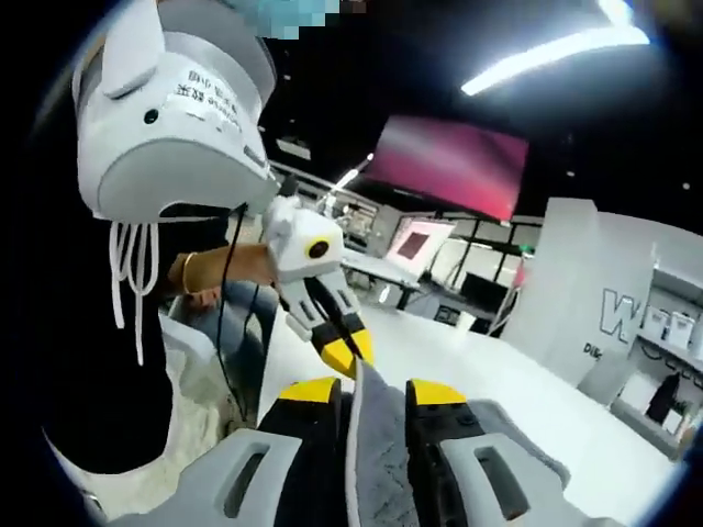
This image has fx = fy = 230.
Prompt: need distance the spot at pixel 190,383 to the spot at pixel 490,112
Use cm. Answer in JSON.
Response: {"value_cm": 276.8}

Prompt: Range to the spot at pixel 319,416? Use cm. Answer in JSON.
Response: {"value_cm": 7.1}

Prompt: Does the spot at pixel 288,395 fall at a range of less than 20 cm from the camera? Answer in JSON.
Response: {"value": true}

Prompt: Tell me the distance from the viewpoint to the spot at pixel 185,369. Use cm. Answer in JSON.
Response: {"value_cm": 30.1}

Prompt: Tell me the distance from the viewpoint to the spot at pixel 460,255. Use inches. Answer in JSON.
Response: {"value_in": 181.7}

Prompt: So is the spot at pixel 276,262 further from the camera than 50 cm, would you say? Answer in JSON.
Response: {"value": false}

